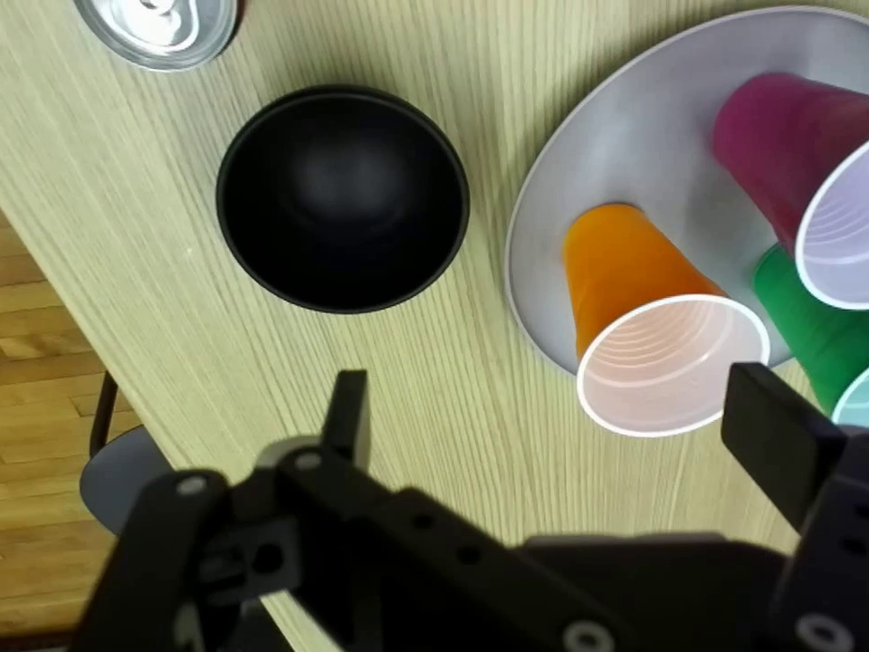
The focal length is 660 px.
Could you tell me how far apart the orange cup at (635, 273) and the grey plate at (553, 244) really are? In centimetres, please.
Estimated: 9.3 cm.
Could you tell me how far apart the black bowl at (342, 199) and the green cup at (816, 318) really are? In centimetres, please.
Estimated: 27.7 cm.
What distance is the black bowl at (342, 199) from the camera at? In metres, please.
0.368 m, roughly.
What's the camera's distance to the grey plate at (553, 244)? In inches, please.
Maybe 16.2 in.
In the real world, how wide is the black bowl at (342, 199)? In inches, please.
Maybe 4.8 in.
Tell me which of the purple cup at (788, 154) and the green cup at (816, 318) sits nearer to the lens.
The purple cup, it seems.
